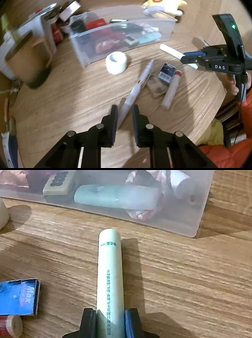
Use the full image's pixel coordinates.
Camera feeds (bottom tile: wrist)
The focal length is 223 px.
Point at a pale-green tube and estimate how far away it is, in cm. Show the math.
Pixel: (109, 296)
Opposite edges: (96, 312), (124, 312)
Size in pixels = 124 - 96 = 28 px
Actual size ≈ 1.5 cm
Depth = focal length · actual size / size in pixels = 223 · 1.5 / 28 = 11.9 cm
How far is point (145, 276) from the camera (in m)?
0.15
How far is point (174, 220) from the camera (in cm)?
15.2
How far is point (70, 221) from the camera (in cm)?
18.7
